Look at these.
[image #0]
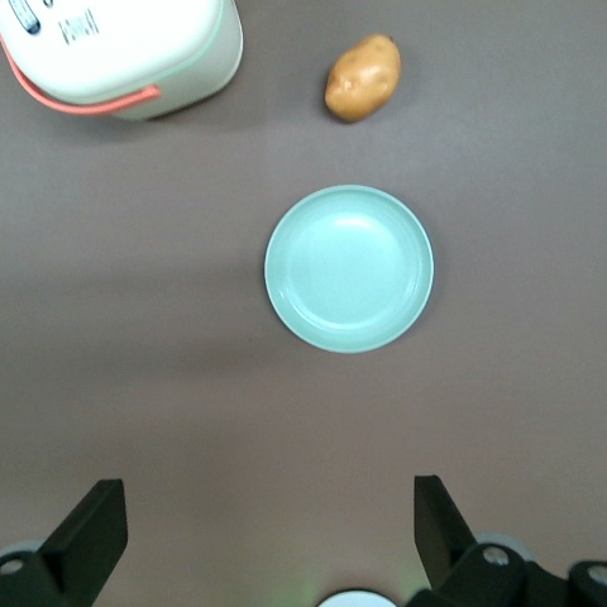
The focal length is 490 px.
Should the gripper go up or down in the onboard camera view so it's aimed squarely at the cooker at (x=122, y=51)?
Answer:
Up.
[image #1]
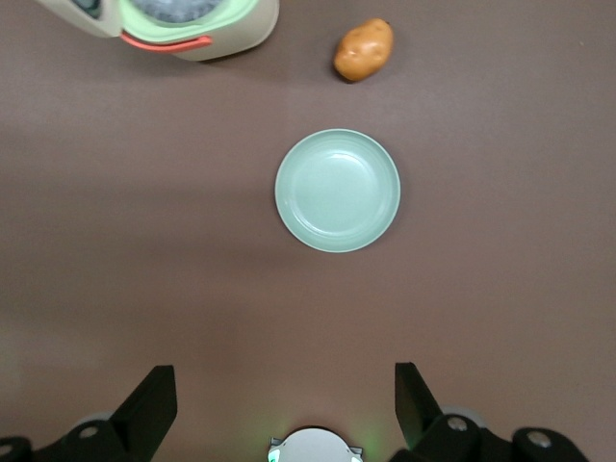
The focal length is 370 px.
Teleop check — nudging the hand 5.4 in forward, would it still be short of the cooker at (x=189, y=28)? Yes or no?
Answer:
Yes.
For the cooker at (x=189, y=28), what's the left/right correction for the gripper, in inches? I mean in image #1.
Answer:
Left by 5.4 in.
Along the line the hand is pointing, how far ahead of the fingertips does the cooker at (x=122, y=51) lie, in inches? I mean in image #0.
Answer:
11.0 in.
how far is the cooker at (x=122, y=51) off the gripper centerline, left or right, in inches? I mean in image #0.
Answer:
Left by 5.7 in.
